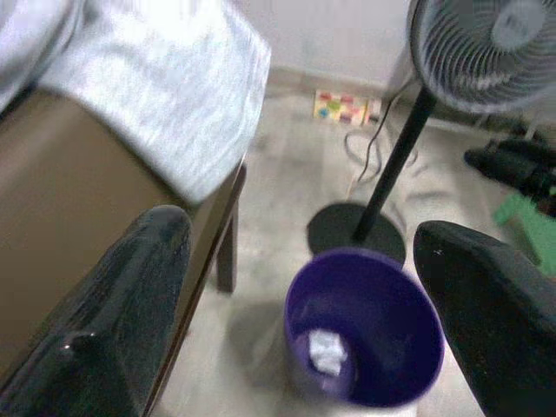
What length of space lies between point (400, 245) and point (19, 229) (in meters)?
1.001

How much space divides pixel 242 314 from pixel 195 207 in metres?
0.621

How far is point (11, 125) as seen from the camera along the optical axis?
172 millimetres

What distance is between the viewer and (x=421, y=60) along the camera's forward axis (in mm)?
518

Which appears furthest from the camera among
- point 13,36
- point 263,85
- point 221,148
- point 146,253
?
point 263,85

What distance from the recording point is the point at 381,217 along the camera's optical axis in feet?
3.613

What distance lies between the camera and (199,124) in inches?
10.14

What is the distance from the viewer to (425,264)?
9.7 cm

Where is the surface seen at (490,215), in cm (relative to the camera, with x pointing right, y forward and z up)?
(71.3, 121.4, -2.0)

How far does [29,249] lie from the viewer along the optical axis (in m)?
0.171

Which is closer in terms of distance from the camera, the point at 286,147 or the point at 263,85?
the point at 263,85

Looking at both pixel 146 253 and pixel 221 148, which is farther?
pixel 221 148

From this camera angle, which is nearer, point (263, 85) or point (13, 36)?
point (13, 36)

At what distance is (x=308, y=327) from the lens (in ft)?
2.740

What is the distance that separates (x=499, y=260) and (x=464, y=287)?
0.010m

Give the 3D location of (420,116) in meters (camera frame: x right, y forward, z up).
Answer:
(0.275, 0.702, 0.185)

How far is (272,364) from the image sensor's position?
0.815m

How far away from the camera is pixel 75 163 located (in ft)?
0.625

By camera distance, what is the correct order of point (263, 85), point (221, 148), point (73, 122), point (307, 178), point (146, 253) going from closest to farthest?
point (146, 253) → point (73, 122) → point (221, 148) → point (263, 85) → point (307, 178)

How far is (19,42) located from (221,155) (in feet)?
0.465

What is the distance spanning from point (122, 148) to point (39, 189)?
57 mm

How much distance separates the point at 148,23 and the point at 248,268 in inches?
30.40

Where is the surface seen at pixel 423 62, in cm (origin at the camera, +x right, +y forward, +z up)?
(20.7, 51.8, 21.7)
